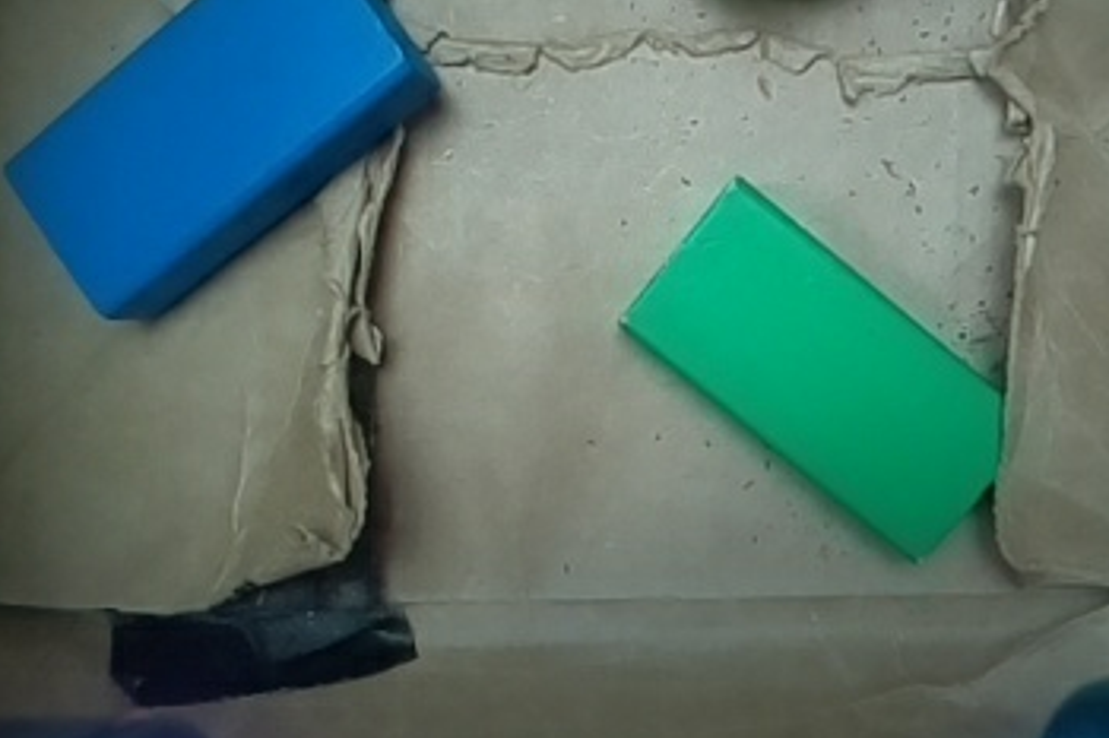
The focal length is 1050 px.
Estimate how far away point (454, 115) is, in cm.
18.0
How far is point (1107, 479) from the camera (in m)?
0.17
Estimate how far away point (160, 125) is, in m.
0.16
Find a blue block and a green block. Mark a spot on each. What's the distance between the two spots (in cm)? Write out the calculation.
Blue block: at (286, 71), depth ≈ 15.9 cm
Green block: at (758, 315), depth ≈ 16.8 cm
Offset across the image ≈ 8.2 cm
Depth offset = 16.8 - 15.9 = 0.9 cm
Straight-line distance = √(offset across the image² + depth offset²) = √(8.2² + 0.9²) = 8.2 cm
